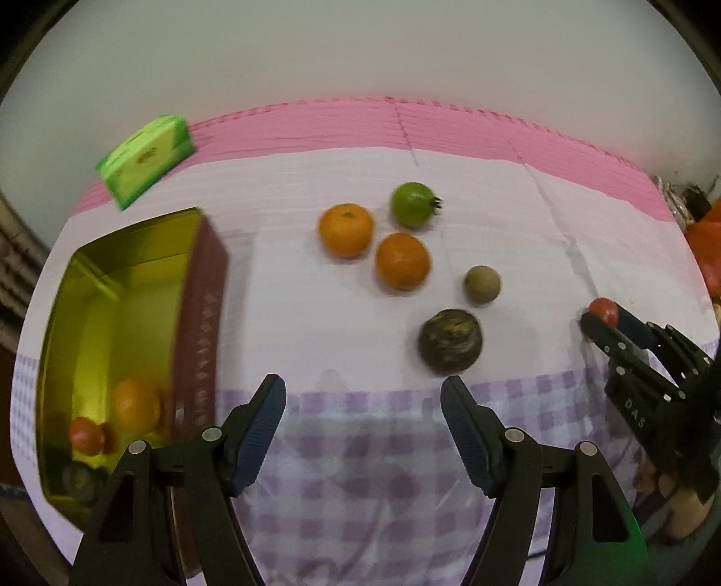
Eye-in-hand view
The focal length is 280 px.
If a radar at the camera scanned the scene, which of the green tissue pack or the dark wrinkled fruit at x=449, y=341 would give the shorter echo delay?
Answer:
the dark wrinkled fruit
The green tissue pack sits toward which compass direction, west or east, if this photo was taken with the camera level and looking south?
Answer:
east
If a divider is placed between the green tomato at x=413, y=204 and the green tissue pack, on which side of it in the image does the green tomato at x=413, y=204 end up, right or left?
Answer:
right
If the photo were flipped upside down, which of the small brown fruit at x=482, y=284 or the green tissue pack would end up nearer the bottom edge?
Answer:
the green tissue pack
